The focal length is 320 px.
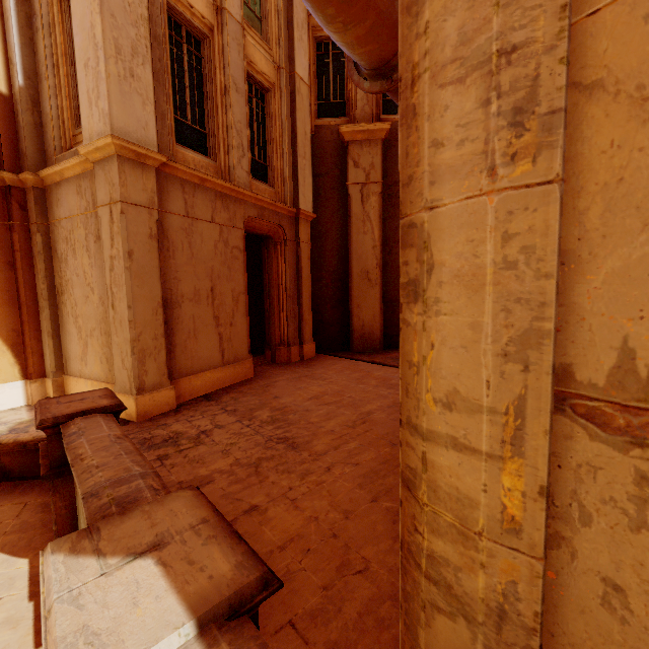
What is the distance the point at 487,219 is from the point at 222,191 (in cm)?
770

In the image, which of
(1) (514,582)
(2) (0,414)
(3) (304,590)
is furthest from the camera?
(2) (0,414)

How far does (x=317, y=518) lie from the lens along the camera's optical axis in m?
3.06

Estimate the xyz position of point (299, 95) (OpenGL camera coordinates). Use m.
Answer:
(-0.74, 6.79, -9.64)

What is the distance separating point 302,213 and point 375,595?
30.6ft

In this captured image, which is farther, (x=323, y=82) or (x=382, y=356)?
(x=323, y=82)

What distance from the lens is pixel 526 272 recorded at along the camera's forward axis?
60 centimetres

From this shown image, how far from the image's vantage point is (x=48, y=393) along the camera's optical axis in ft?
22.9

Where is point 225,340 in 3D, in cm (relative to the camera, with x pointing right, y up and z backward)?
(-230, -37, -756)

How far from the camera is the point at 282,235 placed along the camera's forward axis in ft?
31.5

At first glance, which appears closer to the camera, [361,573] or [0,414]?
[361,573]

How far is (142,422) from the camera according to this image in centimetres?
551

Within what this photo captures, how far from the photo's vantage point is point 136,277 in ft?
18.0

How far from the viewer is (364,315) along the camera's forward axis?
37.4 feet

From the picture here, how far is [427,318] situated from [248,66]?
33.8 feet

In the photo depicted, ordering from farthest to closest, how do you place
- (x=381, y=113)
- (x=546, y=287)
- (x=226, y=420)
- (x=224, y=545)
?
(x=381, y=113) > (x=226, y=420) > (x=224, y=545) > (x=546, y=287)

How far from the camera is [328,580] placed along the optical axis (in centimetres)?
240

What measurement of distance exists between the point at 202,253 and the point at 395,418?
5.11 meters

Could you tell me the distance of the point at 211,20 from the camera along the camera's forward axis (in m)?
7.14

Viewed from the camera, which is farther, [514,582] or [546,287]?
[514,582]

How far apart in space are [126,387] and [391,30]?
19.9 ft

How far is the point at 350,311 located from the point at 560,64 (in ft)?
36.0

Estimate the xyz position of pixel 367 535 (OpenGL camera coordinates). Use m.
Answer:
(0.38, -1.84, -2.83)
